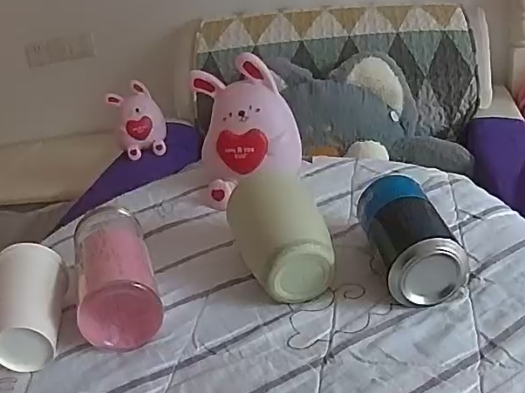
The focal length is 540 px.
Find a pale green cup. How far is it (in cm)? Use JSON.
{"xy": [282, 239], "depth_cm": 41.5}
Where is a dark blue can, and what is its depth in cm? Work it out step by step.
Location: (412, 241)
Edges: (377, 254), (447, 224)
Size in the image = sqrt((447 - 377)^2 + (254 - 224)^2) = 76 px
Physical size ≈ 5.9 cm
Distance = focal length * physical size / size in the image = 540 * 5.9 / 76 = 41.9 cm
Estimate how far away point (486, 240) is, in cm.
48.0
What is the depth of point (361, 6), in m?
1.235
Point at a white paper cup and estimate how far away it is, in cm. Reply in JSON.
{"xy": [27, 305], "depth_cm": 38.8}
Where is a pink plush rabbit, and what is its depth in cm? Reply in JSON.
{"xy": [242, 130], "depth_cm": 57.1}
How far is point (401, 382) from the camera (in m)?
0.353
